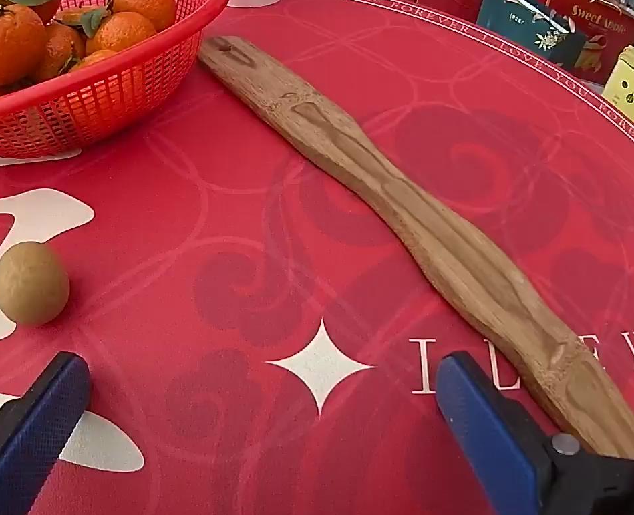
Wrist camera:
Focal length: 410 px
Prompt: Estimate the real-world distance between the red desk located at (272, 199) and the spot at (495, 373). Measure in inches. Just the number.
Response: 3.9

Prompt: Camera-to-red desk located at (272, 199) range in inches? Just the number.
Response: 5.9

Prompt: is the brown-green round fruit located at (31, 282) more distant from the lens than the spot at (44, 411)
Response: Yes.

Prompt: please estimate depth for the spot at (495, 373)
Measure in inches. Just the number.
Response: 4.7

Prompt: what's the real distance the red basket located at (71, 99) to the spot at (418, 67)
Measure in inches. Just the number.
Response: 7.4

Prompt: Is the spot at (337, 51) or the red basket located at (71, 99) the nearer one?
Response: red basket located at (71, 99)

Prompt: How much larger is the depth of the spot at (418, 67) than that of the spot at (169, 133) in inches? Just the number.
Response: 2.1

